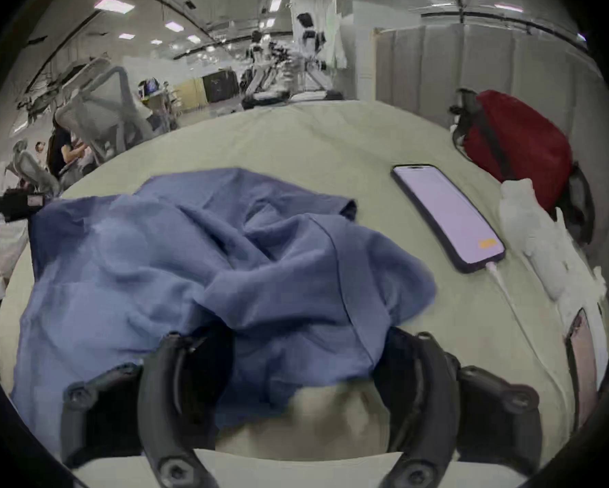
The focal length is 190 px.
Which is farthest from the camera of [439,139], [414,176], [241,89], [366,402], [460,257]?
[241,89]

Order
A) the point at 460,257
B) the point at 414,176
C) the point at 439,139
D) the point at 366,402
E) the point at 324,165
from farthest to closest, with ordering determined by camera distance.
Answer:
the point at 439,139 > the point at 324,165 > the point at 414,176 > the point at 460,257 > the point at 366,402

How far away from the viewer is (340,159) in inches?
9.84

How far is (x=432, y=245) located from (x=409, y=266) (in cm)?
5.8

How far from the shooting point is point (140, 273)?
103 millimetres

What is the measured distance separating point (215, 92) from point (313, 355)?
22.967 feet

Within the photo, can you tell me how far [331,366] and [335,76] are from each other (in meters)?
3.453

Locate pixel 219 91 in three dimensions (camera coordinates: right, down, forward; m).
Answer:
(-2.648, -4.726, 4.454)

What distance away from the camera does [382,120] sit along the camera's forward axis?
400 mm

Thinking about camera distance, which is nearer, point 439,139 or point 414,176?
point 414,176

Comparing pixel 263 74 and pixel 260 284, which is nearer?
pixel 260 284

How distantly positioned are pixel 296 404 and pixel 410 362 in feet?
0.201

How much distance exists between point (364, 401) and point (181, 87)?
712.9 cm

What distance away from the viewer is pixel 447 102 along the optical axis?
0.344 metres

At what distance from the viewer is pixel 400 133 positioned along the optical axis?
0.334m

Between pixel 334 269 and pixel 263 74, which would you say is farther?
pixel 263 74

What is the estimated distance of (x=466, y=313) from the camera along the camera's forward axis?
0.332 feet

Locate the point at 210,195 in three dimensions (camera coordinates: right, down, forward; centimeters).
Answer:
(-9.9, -5.0, 18.4)

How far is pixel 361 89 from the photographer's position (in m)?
2.015

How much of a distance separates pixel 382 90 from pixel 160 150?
84.8 cm

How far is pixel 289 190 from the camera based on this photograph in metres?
0.191

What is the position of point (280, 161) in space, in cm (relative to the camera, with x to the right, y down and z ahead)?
(-3.3, -11.4, 25.6)

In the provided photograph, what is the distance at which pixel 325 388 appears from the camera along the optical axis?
8.5cm
